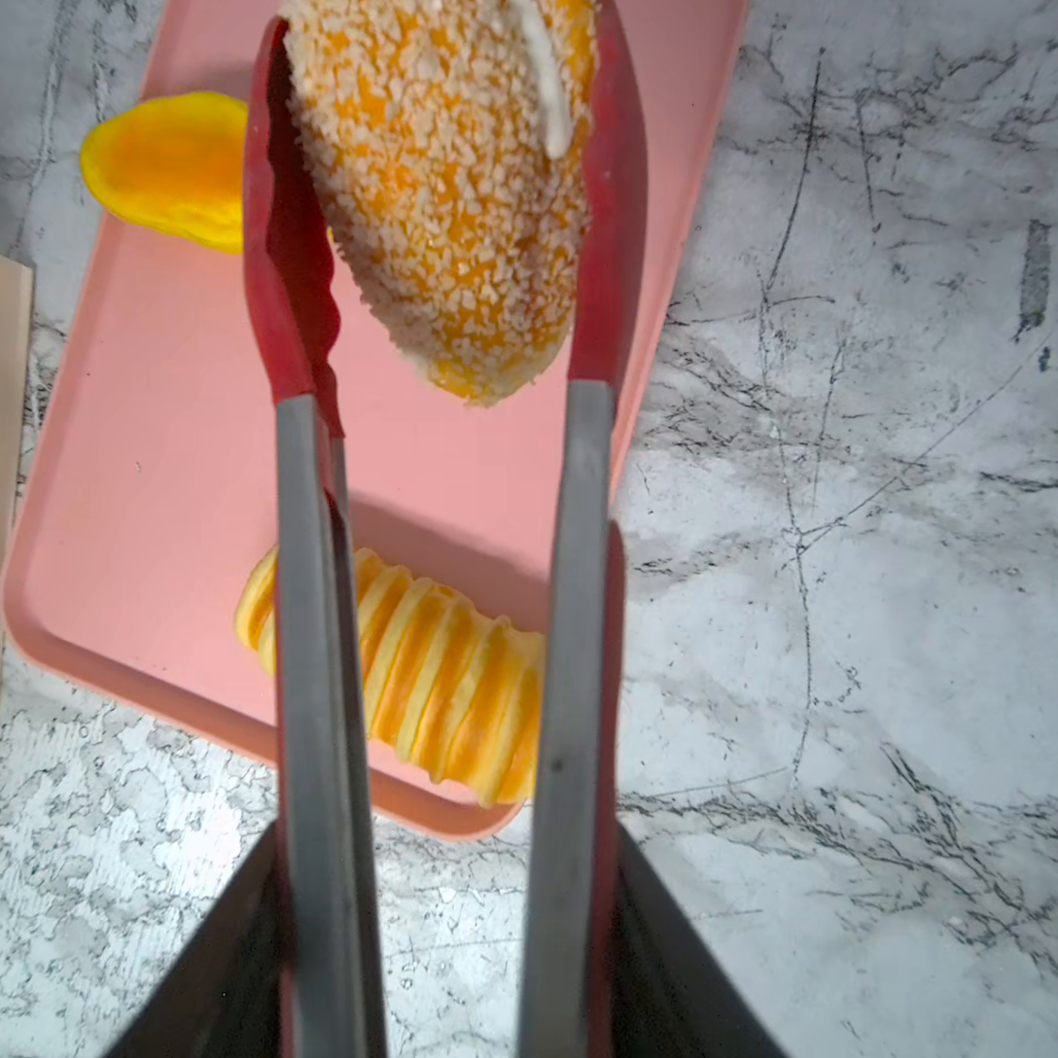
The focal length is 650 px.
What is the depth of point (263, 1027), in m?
0.078
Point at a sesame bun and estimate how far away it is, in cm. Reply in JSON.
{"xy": [440, 18], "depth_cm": 9.6}
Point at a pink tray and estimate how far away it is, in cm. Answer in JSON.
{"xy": [148, 510], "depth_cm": 31.8}
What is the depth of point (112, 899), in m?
0.314
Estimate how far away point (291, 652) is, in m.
0.081
